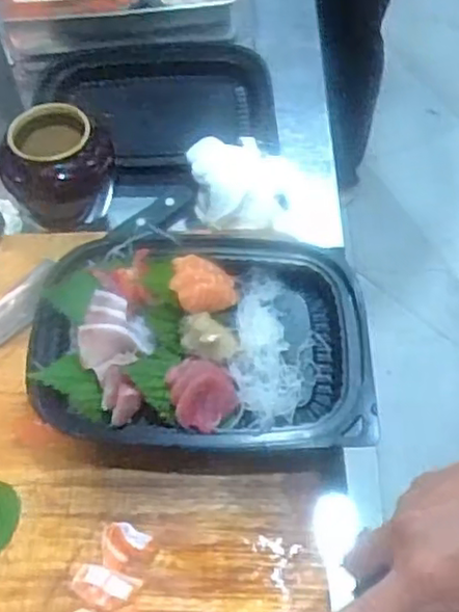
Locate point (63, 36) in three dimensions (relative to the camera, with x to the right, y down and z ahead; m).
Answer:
(-0.182, -0.295, 0.751)

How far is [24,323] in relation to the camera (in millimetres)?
569

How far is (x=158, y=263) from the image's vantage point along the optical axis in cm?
56.7

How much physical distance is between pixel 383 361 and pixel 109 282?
3.279 feet

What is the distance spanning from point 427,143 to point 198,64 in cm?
114.0

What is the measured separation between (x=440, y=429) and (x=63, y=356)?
3.263ft

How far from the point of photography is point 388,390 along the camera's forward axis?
1.403 meters

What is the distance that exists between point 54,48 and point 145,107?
0.430 feet

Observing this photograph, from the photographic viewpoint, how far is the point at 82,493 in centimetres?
50.4

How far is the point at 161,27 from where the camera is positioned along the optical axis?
0.746m

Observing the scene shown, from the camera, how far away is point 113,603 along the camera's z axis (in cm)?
46.0

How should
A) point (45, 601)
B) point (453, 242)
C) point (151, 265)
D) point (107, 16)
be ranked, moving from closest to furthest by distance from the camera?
point (45, 601)
point (151, 265)
point (107, 16)
point (453, 242)

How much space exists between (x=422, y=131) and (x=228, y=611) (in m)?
1.530

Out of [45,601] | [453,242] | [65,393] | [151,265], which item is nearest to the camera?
[45,601]

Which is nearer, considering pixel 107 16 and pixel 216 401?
pixel 216 401

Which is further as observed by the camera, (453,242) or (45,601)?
(453,242)

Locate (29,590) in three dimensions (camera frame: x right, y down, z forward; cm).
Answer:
(-13.2, 18.7, 47.1)

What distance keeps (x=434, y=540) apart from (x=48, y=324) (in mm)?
308

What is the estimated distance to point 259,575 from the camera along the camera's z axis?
18.69 inches

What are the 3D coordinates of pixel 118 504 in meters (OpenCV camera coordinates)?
(-0.078, 0.139, 0.500)

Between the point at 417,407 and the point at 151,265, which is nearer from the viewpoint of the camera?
the point at 151,265

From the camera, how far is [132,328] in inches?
21.31

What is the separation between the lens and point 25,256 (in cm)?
60.1
